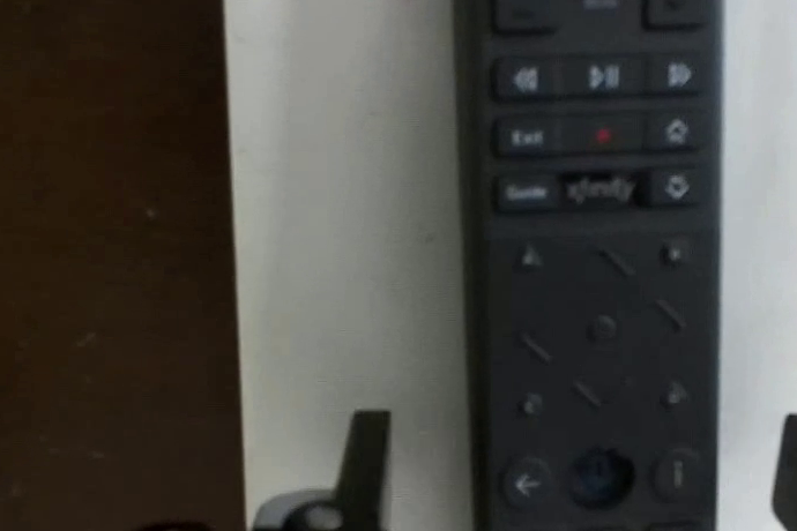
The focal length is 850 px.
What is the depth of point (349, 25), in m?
0.16
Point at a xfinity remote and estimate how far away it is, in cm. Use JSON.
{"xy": [586, 7], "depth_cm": 13.8}
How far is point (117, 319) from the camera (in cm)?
17.0
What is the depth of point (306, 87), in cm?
15.8
